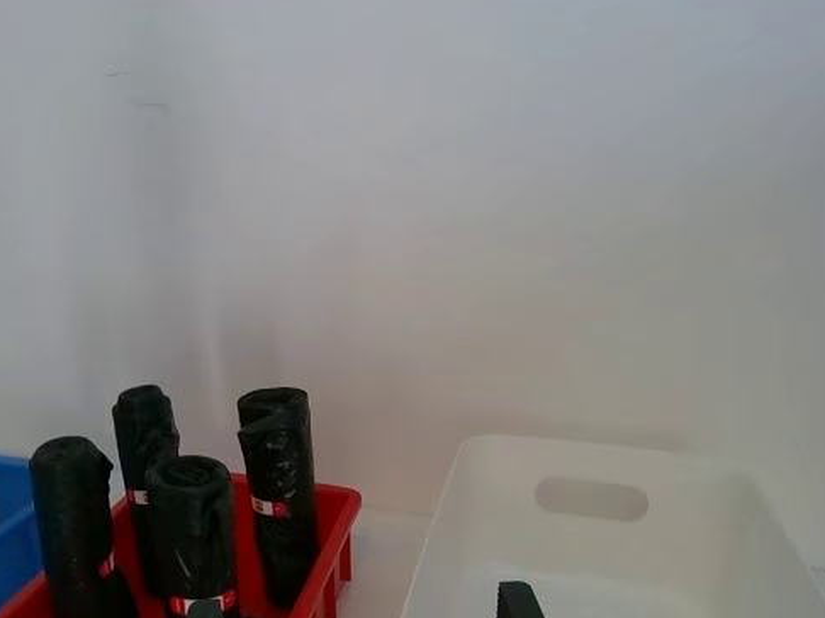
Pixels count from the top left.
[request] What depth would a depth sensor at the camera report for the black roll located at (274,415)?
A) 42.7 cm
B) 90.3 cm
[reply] A
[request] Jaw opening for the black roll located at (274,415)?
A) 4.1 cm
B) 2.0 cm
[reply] A
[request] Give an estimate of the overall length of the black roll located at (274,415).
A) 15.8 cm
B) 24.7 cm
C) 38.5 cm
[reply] A
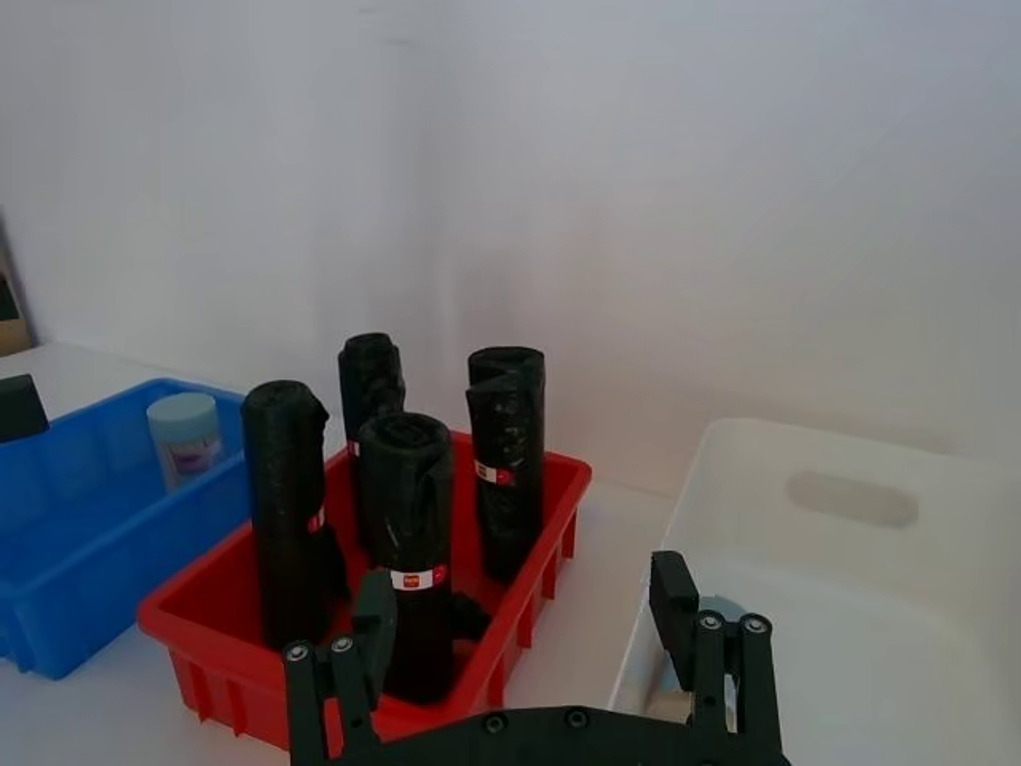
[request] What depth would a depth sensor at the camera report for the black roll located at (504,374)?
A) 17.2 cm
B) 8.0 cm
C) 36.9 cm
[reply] C
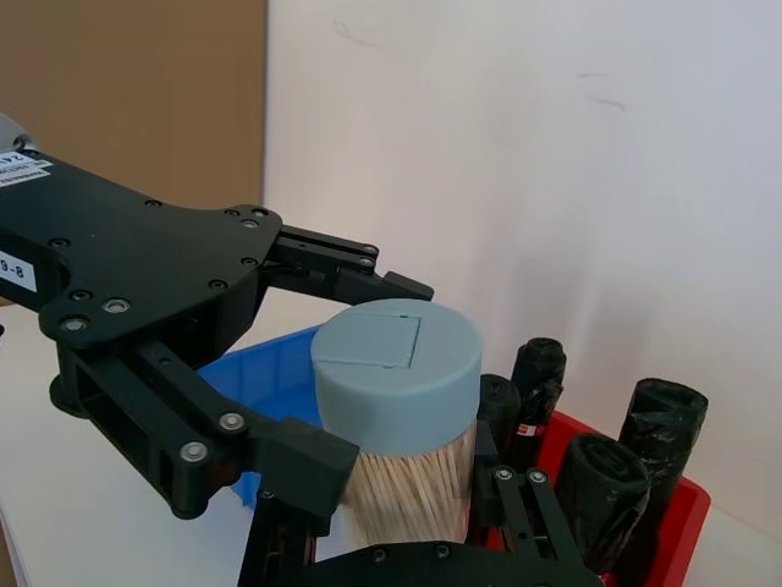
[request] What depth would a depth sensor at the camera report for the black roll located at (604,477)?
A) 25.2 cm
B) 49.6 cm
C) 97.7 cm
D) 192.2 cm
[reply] A
